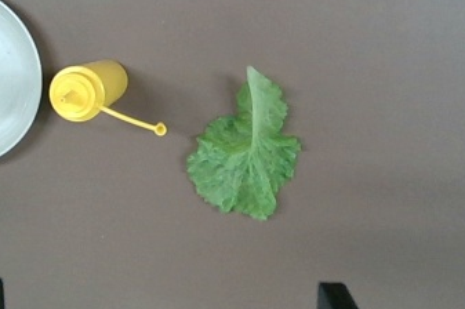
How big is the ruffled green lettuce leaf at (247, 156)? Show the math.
Actual span: about 14.2 cm
Opposite edges: (215, 206), (285, 100)
Apparent span = sqrt((285 - 215)^2 + (206 - 100)^2) = 127 px
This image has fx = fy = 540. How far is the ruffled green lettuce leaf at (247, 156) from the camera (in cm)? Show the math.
Depth = focal length * actual span / apparent span = 540 * 14.2 / 127 = 60.4 cm
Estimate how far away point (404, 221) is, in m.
0.605
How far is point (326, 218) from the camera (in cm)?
60.7
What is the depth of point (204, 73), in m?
0.589
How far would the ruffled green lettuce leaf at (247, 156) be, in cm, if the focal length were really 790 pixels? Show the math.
Depth = focal length * actual span / apparent span = 790 * 14.2 / 127 = 88.3 cm
